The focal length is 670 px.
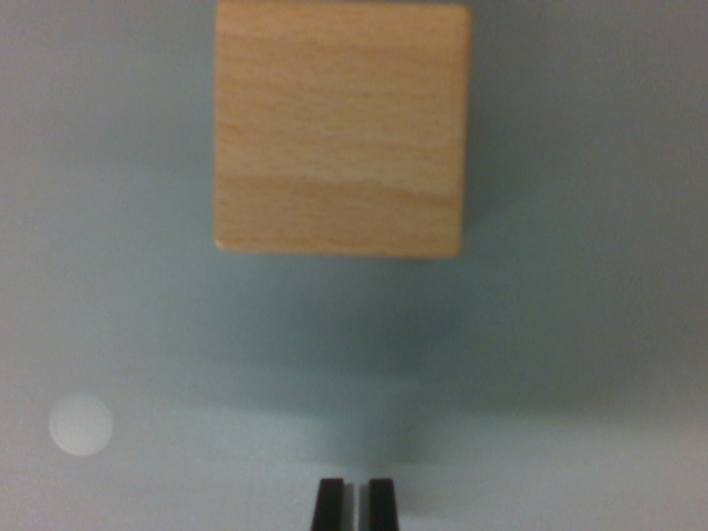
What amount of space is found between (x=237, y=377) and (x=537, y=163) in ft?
0.291

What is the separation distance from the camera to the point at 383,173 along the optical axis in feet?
0.390

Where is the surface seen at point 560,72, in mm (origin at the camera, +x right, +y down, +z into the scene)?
(47, -47, 159)

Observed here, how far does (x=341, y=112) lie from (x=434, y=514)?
4.06 inches

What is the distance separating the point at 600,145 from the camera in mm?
160

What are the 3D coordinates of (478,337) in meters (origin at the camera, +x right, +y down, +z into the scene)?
(0.029, 0.016, 0.164)

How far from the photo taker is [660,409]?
165 millimetres

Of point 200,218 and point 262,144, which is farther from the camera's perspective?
point 200,218

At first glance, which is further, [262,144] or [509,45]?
[509,45]

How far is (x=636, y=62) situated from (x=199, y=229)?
110 millimetres

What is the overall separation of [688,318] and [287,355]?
0.318ft

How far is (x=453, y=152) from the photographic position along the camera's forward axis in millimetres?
118

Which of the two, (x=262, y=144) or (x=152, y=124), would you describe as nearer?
(x=262, y=144)

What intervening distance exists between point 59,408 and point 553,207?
0.129 meters

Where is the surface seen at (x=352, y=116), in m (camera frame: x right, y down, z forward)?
(-0.001, -0.027, 0.118)

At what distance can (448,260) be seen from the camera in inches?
6.41

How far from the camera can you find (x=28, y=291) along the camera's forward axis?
0.164 metres

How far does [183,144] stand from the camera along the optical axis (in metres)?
0.161

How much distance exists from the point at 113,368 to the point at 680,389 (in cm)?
13.8

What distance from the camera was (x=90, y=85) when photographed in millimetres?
160

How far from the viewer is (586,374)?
0.540 ft
